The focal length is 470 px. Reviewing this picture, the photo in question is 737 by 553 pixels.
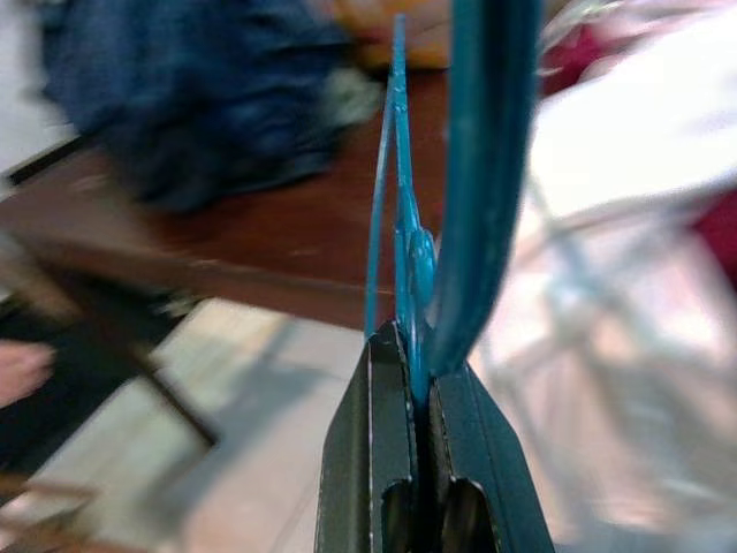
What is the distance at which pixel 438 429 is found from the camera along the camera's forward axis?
0.232 feet

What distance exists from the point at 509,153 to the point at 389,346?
0.132 ft

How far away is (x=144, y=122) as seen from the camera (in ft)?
1.398

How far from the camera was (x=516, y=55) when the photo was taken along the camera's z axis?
6.3 centimetres

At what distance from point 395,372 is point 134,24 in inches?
18.48

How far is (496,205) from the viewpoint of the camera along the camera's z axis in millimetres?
67

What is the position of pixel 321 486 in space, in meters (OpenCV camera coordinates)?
(-0.007, 0.034, 0.071)

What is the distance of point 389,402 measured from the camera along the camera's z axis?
2.96 inches

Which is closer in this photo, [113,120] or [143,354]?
[113,120]

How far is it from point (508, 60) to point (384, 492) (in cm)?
6.1

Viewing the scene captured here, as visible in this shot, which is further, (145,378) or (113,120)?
(145,378)

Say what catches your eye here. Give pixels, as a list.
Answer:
- blue hanger (483, 172)

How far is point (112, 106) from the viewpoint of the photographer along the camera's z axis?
16.27 inches

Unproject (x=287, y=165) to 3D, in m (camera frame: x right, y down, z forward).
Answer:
(-0.078, -0.102, 0.463)

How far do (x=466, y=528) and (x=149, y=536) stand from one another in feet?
3.459

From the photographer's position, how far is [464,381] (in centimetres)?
7.8

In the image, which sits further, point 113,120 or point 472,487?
point 113,120

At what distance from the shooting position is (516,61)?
2.47 inches
